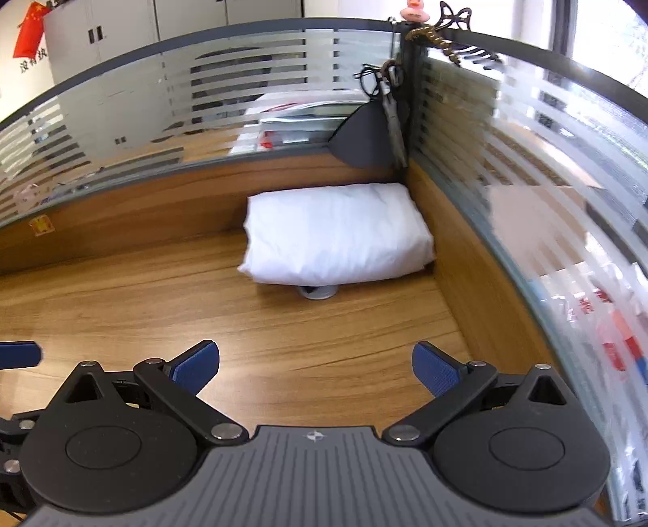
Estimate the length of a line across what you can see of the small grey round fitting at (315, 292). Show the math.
Real span: about 5.0 cm
Opposite edges: (301, 293), (336, 292)
Apparent span = sqrt((336 - 301)^2 + (293 - 292)^2) = 35 px
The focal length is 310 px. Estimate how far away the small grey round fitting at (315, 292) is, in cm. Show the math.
Depth = focal length * real span / apparent span = 310 * 5.0 / 35 = 44.3 cm
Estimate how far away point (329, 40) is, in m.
0.327
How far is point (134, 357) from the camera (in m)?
0.370
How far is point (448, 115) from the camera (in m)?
0.335
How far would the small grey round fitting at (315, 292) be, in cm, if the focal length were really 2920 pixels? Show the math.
Depth = focal length * real span / apparent span = 2920 * 5.0 / 35 = 417.1 cm
